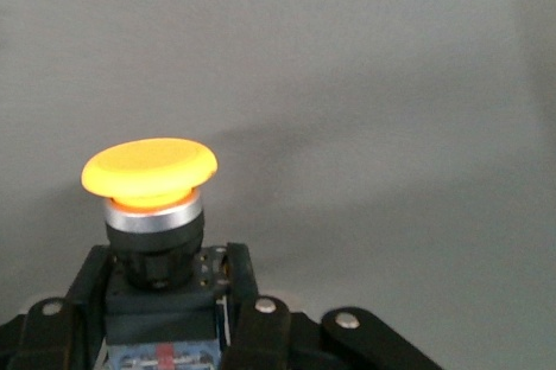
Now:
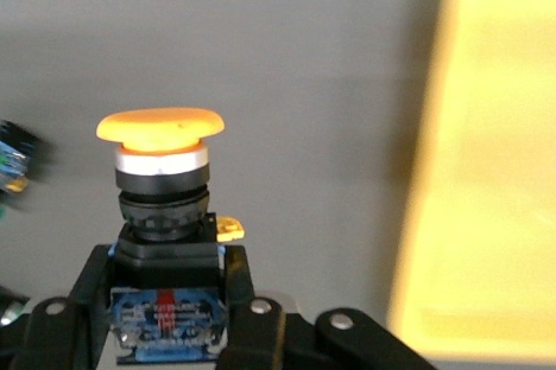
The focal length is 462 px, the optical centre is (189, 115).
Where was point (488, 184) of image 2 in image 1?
out of view
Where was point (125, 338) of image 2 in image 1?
moved
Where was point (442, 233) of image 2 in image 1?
out of view
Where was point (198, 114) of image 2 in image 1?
moved
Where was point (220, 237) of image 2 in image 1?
moved
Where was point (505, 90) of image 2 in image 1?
out of view
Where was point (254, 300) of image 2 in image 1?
on the gripper
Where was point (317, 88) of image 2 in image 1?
out of view
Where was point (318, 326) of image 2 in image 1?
on the gripper
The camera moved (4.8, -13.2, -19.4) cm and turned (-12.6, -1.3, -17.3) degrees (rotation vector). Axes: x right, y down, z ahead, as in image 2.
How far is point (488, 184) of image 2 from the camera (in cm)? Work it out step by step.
Same point in image 1: out of view, so can't triangulate
Estimated depth ≈ 35.3 cm
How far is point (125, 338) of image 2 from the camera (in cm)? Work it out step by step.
Same point in image 1: it moved, so can't triangulate
Estimated depth ≈ 13.9 cm
